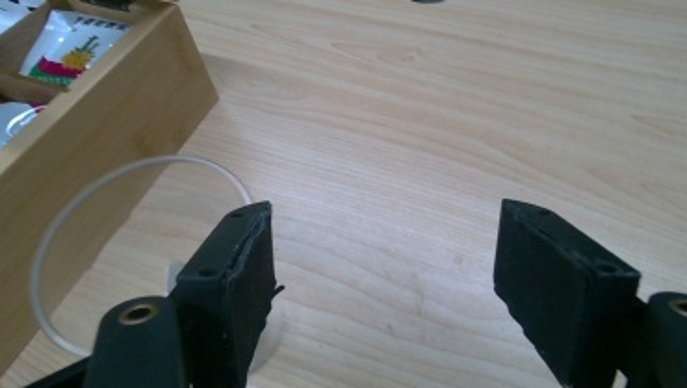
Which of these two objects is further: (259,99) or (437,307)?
(259,99)

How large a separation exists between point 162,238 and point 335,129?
4.99 inches

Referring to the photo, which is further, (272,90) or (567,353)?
(272,90)

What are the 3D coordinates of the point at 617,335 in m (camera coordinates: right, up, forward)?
(0.047, -0.024, 0.068)

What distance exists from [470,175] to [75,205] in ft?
0.72

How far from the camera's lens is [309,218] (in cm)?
23.5

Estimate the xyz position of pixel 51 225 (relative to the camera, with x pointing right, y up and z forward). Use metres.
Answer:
(-0.144, -0.016, 0.199)

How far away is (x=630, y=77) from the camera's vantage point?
28.0cm

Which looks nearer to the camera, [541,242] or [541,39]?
[541,242]

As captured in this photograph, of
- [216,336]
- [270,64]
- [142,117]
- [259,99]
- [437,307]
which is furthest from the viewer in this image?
[270,64]

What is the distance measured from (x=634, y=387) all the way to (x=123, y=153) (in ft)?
0.80

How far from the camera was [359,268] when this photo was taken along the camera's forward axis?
216 mm

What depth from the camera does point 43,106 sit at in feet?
0.67

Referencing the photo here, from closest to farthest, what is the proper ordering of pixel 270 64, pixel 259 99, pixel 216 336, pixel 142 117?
1. pixel 216 336
2. pixel 142 117
3. pixel 259 99
4. pixel 270 64

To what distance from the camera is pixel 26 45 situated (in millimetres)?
239

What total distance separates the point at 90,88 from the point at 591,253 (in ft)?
0.72

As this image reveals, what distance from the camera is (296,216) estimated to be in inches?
9.30

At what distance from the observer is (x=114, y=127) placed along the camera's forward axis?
0.713ft

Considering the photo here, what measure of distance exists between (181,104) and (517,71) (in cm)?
23.4

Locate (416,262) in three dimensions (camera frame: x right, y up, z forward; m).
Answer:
(0.039, -0.037, 0.215)

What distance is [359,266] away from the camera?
0.711 ft

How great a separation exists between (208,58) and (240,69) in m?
0.03

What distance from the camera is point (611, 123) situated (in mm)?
258
